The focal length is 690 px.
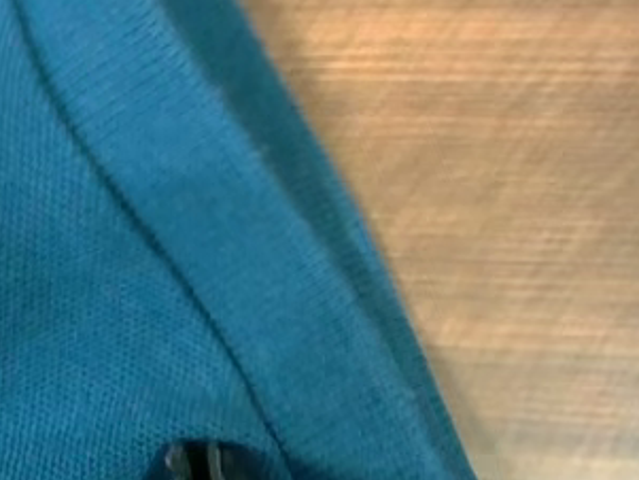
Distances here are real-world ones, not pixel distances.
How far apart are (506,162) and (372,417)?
1.77 inches

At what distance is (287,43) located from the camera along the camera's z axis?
11.0 centimetres

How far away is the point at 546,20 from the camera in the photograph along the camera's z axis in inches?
4.53

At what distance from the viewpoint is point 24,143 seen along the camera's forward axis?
95mm

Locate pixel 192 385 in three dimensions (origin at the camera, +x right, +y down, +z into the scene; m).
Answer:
(-0.017, 0.020, 0.092)

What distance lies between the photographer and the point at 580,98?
0.113 metres

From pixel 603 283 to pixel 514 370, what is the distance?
0.062ft

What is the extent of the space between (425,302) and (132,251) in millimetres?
44

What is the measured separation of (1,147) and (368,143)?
5.5 centimetres

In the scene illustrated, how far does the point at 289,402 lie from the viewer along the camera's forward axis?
9.2 centimetres

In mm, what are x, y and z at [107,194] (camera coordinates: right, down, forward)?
(-30, -7, 95)

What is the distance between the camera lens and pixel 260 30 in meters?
0.110

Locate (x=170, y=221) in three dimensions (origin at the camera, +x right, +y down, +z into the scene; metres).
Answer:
(-0.021, -0.003, 0.096)

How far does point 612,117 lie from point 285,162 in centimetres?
5.2

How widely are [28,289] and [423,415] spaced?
0.057 metres

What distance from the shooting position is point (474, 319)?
4.16 inches

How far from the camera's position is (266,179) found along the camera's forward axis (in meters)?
0.096

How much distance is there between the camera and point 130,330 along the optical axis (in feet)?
0.305
